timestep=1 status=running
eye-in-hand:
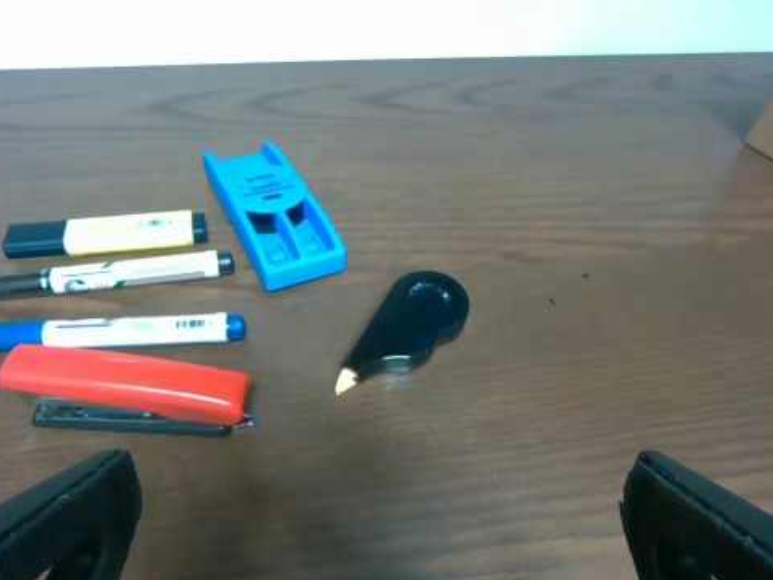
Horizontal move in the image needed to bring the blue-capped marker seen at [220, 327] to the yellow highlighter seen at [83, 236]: left.
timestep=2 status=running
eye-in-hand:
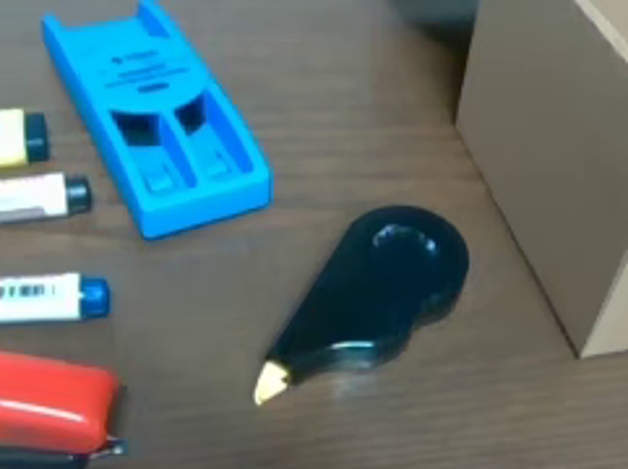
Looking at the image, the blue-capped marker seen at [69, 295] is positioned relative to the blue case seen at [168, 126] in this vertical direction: down.
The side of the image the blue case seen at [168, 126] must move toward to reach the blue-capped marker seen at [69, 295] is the left.
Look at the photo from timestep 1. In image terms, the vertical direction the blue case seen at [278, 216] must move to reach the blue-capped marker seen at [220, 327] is down.
